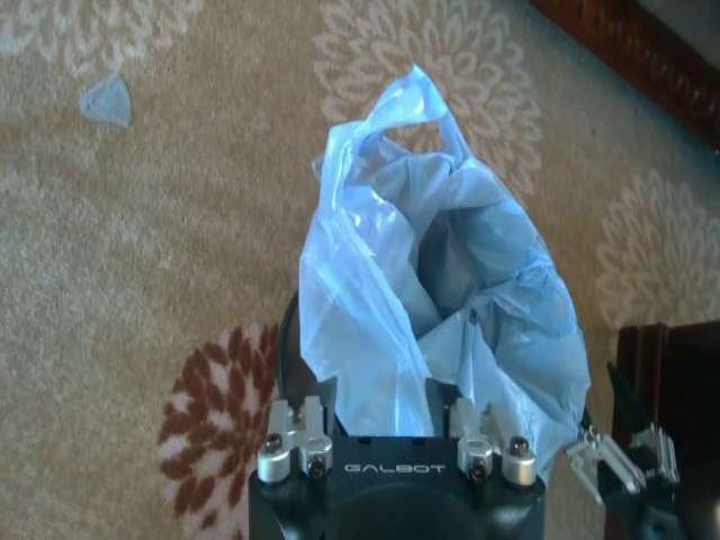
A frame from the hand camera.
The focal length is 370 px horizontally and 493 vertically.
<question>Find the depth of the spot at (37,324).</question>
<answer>40.9 cm</answer>
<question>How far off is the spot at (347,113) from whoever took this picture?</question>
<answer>58.7 cm</answer>
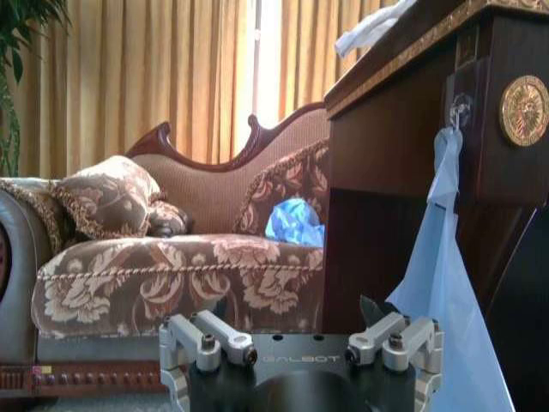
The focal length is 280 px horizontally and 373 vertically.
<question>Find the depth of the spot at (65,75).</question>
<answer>215.4 cm</answer>
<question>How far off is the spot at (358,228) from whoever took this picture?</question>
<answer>59.0 cm</answer>
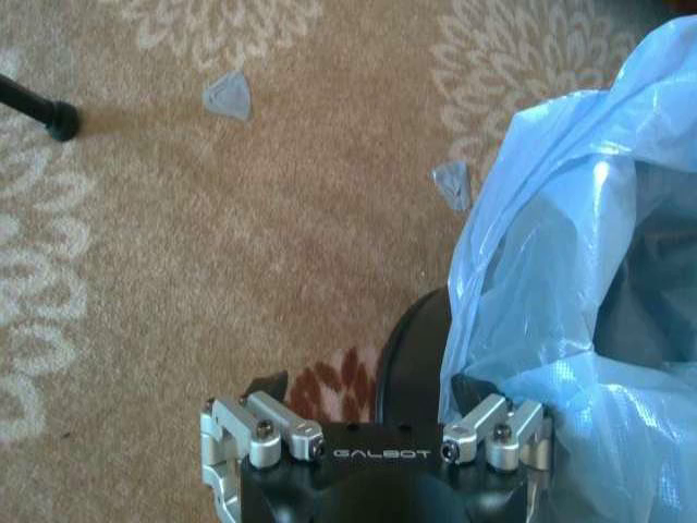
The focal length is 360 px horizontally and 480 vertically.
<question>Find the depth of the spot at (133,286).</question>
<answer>36.0 cm</answer>
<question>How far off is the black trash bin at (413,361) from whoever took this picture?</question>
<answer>37.9 cm</answer>
